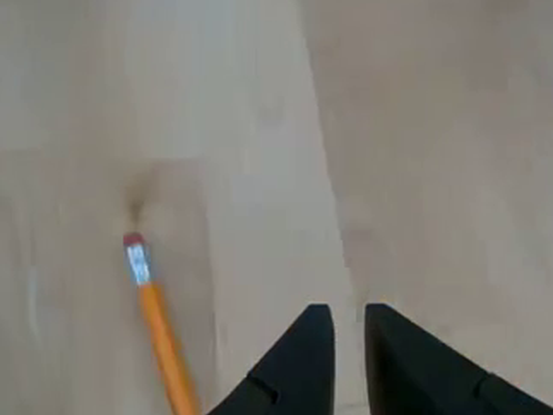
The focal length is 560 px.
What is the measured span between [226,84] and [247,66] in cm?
1.3

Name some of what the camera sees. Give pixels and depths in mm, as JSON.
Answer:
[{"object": "orange pencil", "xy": [160, 331], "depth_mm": 178}]

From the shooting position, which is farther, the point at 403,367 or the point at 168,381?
the point at 168,381

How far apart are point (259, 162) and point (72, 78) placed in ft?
0.290

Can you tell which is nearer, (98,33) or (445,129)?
(445,129)

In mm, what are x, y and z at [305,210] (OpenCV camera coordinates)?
(11, 1, 206)

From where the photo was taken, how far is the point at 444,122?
0.739ft

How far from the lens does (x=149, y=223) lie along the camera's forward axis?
0.203 m

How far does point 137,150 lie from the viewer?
21.8 centimetres

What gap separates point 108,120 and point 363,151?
10.2cm

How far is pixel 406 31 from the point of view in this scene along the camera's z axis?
249mm

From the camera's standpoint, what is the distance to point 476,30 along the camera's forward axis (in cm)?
25.0

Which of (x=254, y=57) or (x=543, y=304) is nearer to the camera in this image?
(x=543, y=304)

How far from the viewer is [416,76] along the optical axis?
23.6cm

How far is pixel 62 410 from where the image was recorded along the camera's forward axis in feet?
0.564

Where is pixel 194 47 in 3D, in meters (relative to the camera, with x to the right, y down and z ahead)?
(-0.035, -0.069, 0.243)

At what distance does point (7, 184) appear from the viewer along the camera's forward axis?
21.0 centimetres

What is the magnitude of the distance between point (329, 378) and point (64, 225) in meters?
0.154
